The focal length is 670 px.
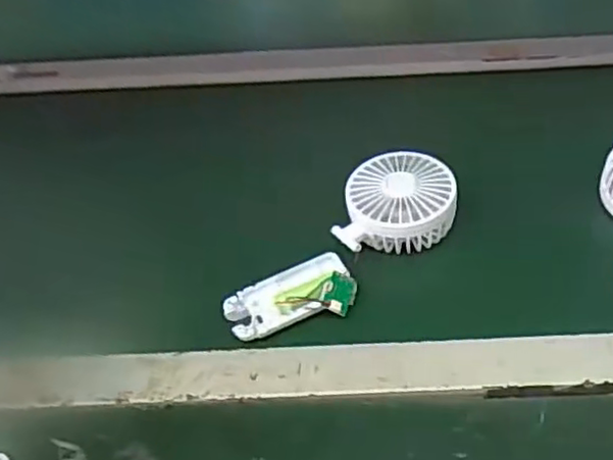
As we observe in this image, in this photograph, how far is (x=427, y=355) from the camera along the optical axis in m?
0.458

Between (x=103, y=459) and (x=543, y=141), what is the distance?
50.9 cm

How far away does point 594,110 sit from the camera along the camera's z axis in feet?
2.212

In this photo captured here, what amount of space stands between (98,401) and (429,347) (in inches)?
8.93

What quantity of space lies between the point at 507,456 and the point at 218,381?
7.94 inches

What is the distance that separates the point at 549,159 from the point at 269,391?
1.322ft

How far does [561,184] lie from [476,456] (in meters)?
0.370

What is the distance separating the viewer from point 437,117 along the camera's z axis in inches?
29.06

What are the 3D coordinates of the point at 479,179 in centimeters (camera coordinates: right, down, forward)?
(18.8, -5.5, 70.9)

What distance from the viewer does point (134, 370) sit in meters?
0.490

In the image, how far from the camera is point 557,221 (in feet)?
2.198

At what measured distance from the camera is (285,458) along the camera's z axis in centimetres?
42.6

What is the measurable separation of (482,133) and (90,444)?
0.484m

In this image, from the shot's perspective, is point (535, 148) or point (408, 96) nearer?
point (535, 148)

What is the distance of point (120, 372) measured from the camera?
0.490 meters

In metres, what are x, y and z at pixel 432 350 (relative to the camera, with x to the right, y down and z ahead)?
(0.089, 0.084, 0.459)

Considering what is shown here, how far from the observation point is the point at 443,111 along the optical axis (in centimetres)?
73.7

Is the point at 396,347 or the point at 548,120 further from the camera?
the point at 548,120

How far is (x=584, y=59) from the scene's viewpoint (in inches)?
27.24

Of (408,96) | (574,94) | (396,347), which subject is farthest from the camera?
(408,96)

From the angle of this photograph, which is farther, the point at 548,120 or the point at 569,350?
the point at 548,120

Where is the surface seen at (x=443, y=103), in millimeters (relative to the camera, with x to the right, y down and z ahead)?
(153, -140, 738)

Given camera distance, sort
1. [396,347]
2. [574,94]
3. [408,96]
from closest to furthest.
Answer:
[396,347]
[574,94]
[408,96]
